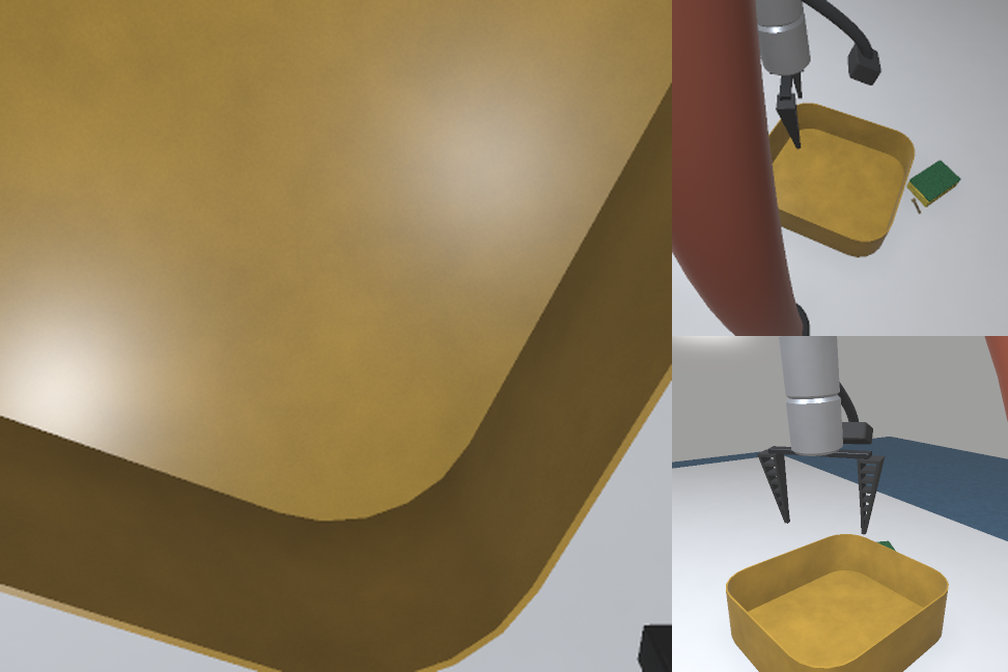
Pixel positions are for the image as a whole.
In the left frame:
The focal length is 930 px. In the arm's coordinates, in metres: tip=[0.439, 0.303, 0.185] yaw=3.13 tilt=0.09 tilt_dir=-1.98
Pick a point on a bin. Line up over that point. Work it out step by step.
Bin: at (238, 288)
Going straight down, the gripper lands at: (250, 237)
Offset right in the image ≈ -0.005 m
Offset up in the image ≈ -0.017 m
Image right, in the arm's axes = (cos(yaw), sin(yaw)) = (cos(3.13), sin(3.13)) = (-1.000, 0.012)
Image up, in the arm's axes = (-sin(yaw), cos(yaw)) = (-0.012, -1.000)
Move = offset right × image right + offset up × image up = -0.005 × (-1.000, 0.012) + (-0.017) × (-0.012, -1.000) = (0.005, 0.017) m
New position = tip + move = (0.439, 0.303) + (0.005, 0.017) = (0.444, 0.320) m
Distance to move = √(0.005² + 0.017²) = 0.018 m
Lined up before moving (within 0.02 m)? 0.018 < 0.02, so yes
